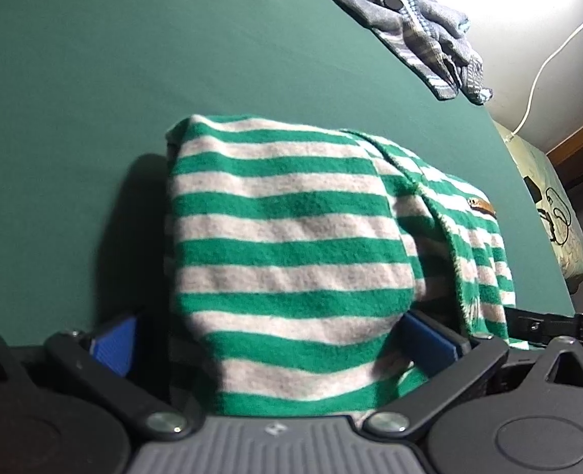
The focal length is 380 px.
- Report the depth value at the point at (204, 51). I need it in cm. Just the number.
= 25.7
- Report the depth value at the point at (380, 300). I need it in cm. Just the number.
= 13.5
- Report the depth value at the point at (210, 161). I need it in cm. Just the number.
= 14.9
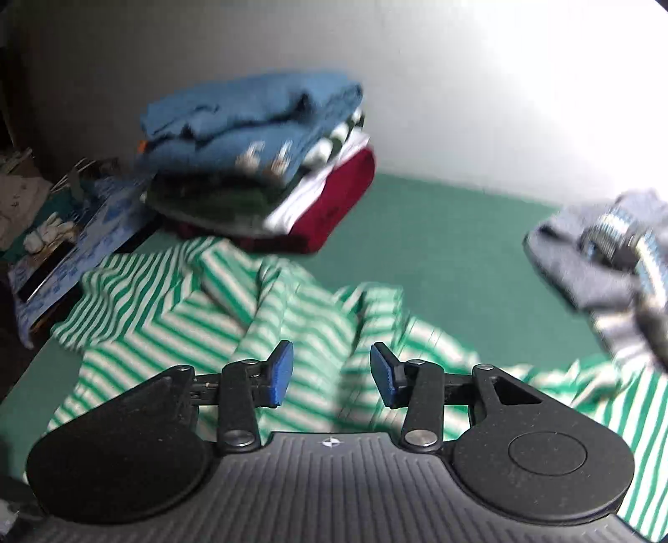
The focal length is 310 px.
- Report the depth value at the point at (225, 379). I need it in cm. Just the number.
= 8.6
- Report the depth value at the point at (251, 209). I need it in cm. Just the number.
= 28.6
- Report the depth value at the point at (97, 371). I need it in cm. Just the number.
= 22.8
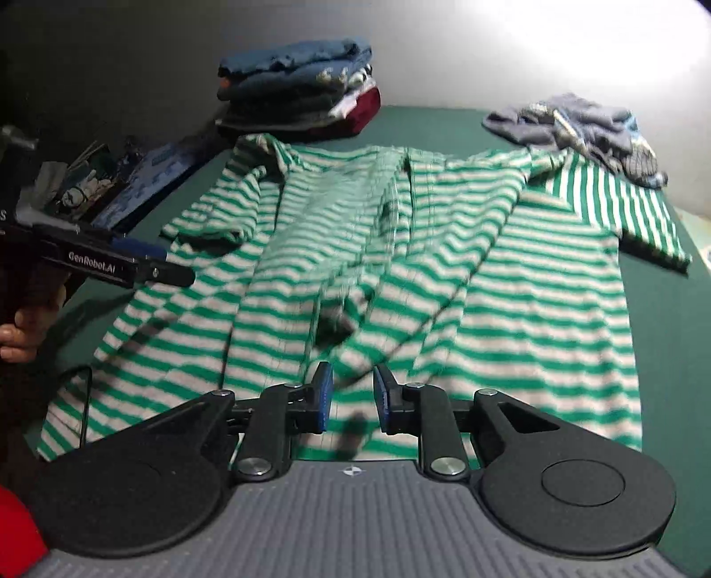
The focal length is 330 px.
- Report the depth value at the point at (248, 64). I need it in cm. Just the number.
= 45.0
- Report the depth value at the point at (369, 327). I need it in cm. Just the number.
= 20.5
- Report the depth value at the point at (324, 42). I need it in cm. Just the number.
= 47.9
